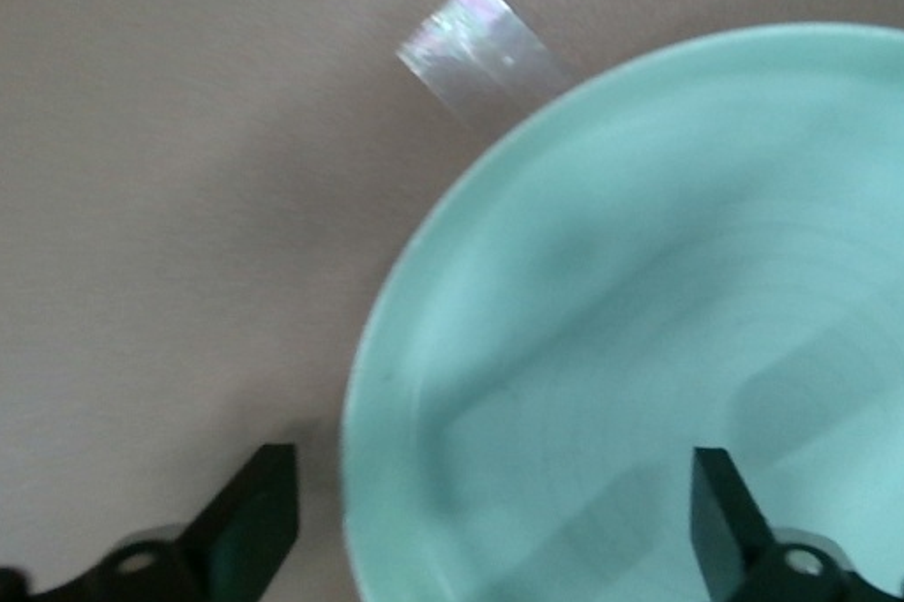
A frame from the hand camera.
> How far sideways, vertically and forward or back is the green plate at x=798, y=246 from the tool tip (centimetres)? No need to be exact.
7 cm to the right / 5 cm up / 1 cm back.
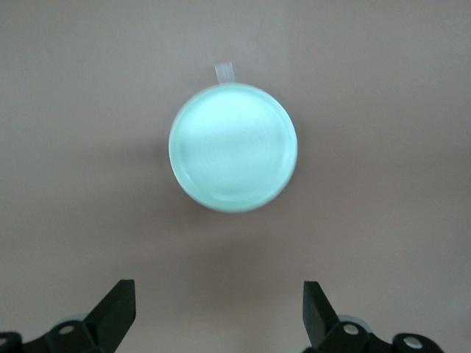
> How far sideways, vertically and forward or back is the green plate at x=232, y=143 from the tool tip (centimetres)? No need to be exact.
0 cm to the right / 9 cm up / 26 cm forward.
